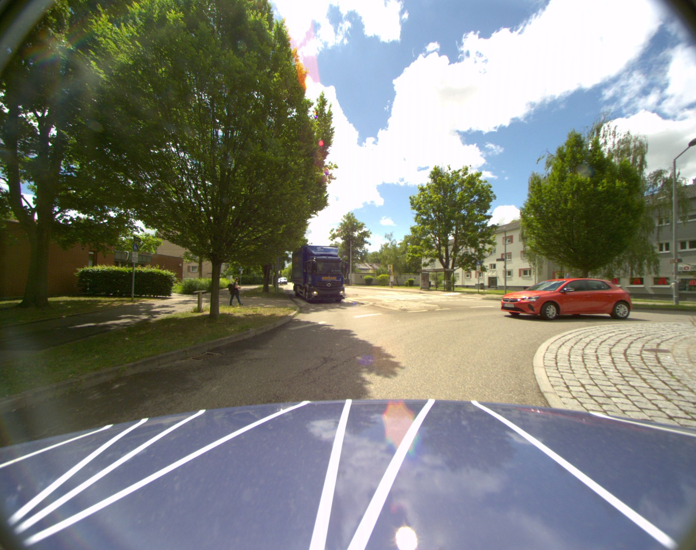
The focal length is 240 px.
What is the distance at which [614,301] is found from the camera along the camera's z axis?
8.27 meters

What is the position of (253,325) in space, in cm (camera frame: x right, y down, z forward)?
(-315, 159, 806)

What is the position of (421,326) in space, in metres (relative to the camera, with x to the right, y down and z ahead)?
(2.52, 1.71, 8.48)

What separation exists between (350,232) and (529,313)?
1787 inches

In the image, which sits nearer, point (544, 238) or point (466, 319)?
point (466, 319)

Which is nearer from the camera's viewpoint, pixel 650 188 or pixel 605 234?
pixel 605 234

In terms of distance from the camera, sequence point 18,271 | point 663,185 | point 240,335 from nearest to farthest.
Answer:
point 240,335
point 18,271
point 663,185

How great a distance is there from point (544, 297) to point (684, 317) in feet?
26.4

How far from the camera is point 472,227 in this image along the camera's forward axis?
88.6ft

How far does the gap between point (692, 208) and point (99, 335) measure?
35.7 metres

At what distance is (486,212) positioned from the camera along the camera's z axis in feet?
91.8

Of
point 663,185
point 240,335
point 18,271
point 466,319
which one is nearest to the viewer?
point 240,335

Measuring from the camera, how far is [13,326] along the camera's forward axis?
7280 millimetres

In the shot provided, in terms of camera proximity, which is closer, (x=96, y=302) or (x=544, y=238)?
(x=96, y=302)

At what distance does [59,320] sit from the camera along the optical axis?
8280 millimetres

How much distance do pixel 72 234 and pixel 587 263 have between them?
2456 cm

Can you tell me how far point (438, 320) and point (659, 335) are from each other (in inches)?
221

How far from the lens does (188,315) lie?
9900mm

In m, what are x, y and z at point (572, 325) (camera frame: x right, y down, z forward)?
(7.41, 1.59, 8.10)

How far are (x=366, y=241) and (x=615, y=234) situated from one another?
138 ft

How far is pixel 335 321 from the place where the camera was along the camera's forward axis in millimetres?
9611

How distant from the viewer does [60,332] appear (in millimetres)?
6629

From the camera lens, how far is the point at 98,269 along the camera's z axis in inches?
567
